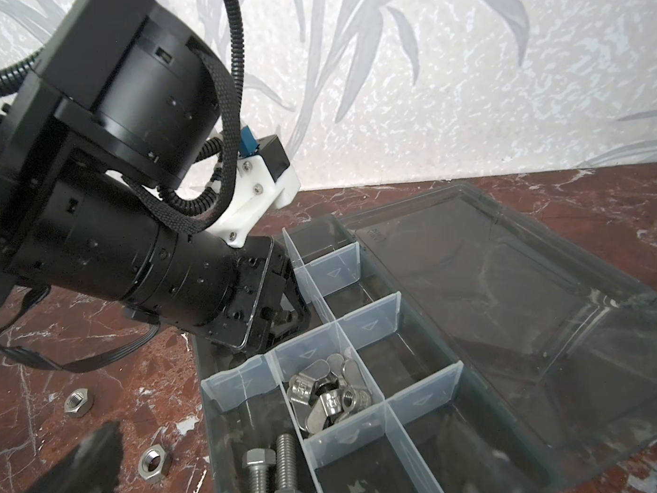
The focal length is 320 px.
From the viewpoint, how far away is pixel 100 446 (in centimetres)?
7.3

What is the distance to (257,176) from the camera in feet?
0.76

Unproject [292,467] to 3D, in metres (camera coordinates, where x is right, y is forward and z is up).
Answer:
(-0.029, 0.236, -0.157)

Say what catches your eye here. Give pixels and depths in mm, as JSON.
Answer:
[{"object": "lid", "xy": [523, 312], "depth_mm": 342}, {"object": "screws", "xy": [260, 484], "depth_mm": 227}]

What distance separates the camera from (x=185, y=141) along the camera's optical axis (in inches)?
5.37

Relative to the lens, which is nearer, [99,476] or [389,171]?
[99,476]

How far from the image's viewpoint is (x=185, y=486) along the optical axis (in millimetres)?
244

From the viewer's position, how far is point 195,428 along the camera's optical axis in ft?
0.91

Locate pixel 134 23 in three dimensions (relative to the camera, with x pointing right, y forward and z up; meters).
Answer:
(-0.074, 0.113, 0.080)

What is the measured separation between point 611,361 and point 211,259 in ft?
1.09

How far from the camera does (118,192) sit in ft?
0.45

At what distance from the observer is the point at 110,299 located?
143mm

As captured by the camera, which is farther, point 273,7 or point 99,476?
point 273,7

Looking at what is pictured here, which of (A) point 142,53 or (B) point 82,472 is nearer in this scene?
(B) point 82,472

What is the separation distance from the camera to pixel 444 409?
0.28 metres

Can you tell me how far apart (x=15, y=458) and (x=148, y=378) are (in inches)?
5.42

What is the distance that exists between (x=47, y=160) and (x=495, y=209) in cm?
46.1

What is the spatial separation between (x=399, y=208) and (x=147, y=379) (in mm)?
370
